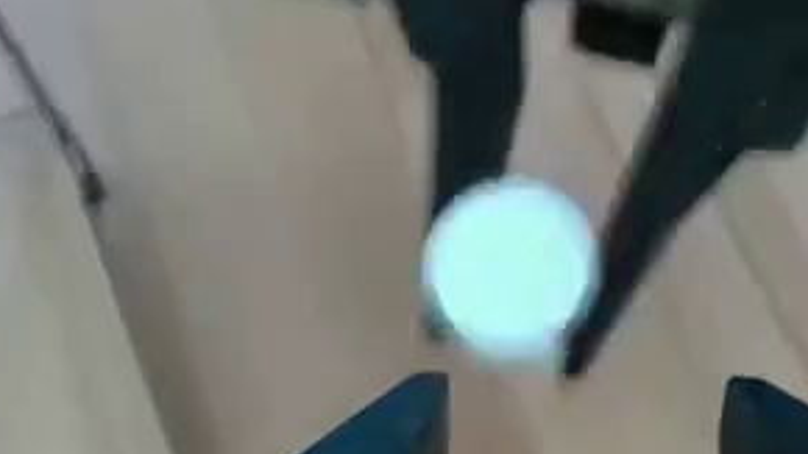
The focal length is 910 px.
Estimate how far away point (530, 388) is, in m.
0.293
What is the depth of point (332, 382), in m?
0.286
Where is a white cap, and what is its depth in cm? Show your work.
Pixel: (508, 246)
Edges: (461, 341), (558, 191)
Size in pixels = sqrt((558 - 461)**2 + (341 - 191)**2) = 179 px
True size ~ 2.9 cm
Depth = focal length * true size / size in pixels = 910 * 2.9 / 179 = 14.7 cm
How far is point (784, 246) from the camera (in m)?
0.327
